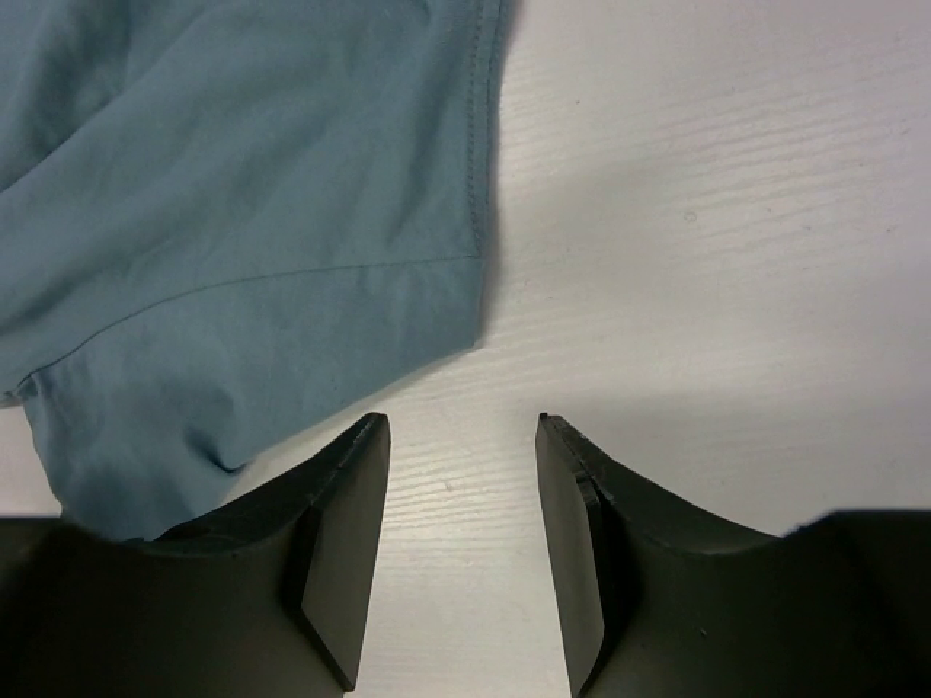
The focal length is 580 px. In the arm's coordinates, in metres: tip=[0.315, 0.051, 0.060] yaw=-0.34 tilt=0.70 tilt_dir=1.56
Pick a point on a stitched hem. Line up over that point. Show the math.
Stitched hem: at (480, 173)
Spot straight below the gripper: (507, 372)
Gap right in the picture ≈ -0.009 m
Gap up in the picture ≈ 0.069 m
Picture right, in the arm's axes = (cos(yaw), sin(yaw)) = (cos(-0.34), sin(-0.34)) = (0.943, -0.333)
Picture up, in the arm's axes = (-sin(yaw), cos(yaw)) = (0.333, 0.943)
Move = gap right × picture right + gap up × picture up = -0.009 × (0.943, -0.333) + 0.069 × (0.333, 0.943) = (0.014, 0.068) m
Goal = tip + move = (0.315, 0.051) + (0.014, 0.068) = (0.329, 0.119) m
Length of the move = √(0.014² + 0.068²) = 0.069 m
Lined up to begin with (within 0.02 m)? 0.069 ≥ 0.02, so no
